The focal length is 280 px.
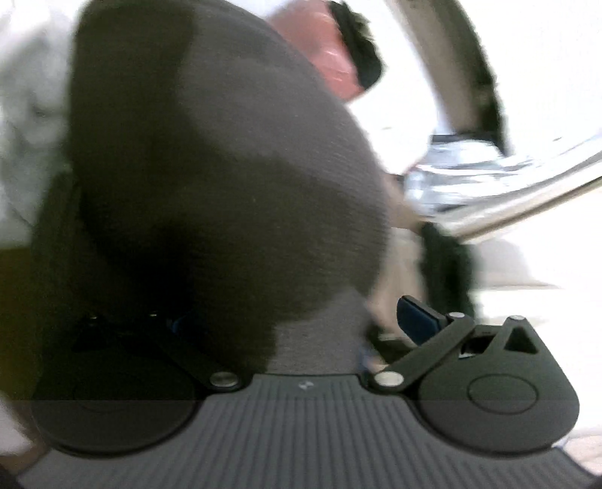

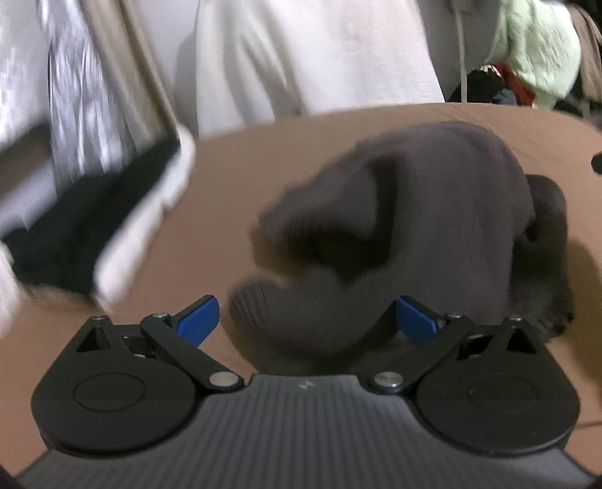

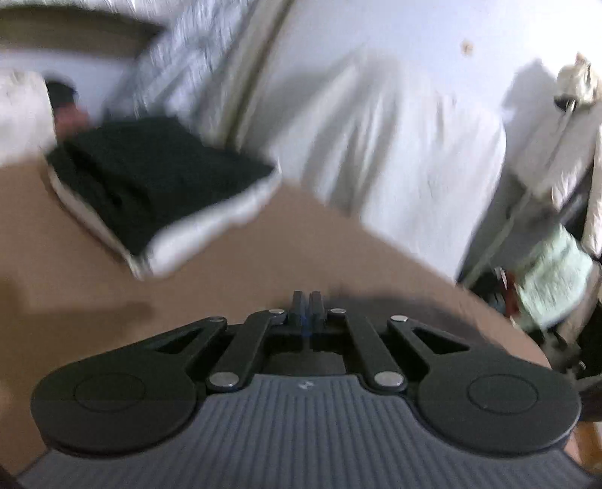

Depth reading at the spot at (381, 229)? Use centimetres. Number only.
88.6
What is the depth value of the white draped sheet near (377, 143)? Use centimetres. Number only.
85.3
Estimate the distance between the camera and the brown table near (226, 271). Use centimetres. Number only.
37.3
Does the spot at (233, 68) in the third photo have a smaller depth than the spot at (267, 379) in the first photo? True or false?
false
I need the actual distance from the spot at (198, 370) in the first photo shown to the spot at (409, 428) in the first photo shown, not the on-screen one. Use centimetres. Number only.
5.3
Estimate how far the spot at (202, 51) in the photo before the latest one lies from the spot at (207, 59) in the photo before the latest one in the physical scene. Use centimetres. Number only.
3.7
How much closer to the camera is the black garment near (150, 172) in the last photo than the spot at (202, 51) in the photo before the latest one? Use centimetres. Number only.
41.4
